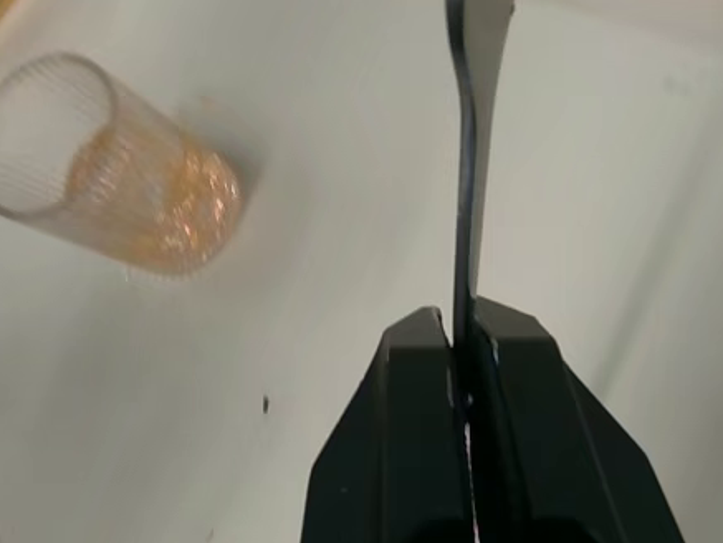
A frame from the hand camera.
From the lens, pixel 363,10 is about 336 millimetres away.
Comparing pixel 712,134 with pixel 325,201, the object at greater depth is pixel 325,201.
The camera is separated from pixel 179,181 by 284 millimetres.
